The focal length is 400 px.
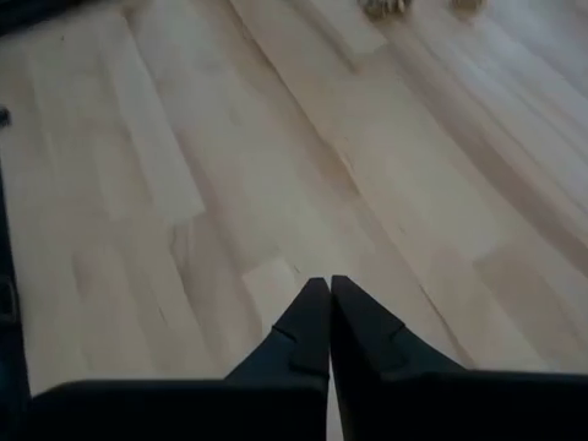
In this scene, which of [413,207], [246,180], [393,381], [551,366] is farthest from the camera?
[246,180]

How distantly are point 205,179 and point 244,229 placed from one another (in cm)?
7.4

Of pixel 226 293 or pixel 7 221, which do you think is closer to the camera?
pixel 226 293

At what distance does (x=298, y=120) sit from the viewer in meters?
0.430

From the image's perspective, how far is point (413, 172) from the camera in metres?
0.386

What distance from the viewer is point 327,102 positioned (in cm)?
43.8

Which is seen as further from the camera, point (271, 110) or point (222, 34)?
point (222, 34)

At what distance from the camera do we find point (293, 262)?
35.5 centimetres

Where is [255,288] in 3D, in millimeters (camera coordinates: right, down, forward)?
(-34, 59, 348)

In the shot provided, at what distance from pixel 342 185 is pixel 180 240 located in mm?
164

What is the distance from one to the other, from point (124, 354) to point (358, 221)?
9.27 inches

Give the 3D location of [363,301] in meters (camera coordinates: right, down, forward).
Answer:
(0.015, 0.018, 0.087)

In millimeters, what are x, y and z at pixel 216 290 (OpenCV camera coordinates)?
(-69, 62, 350)

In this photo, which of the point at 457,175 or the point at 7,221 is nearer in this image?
the point at 457,175

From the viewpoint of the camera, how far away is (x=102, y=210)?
402 millimetres

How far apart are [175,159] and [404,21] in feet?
1.052

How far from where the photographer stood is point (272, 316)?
335 mm

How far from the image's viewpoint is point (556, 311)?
1.031ft

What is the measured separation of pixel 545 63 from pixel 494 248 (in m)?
0.234

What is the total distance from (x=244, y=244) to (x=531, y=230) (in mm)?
253

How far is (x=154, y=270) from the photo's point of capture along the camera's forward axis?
1.200 feet

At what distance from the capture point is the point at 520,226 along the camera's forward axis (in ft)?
1.149

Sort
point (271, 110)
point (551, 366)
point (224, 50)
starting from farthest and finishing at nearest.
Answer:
point (224, 50) > point (271, 110) > point (551, 366)
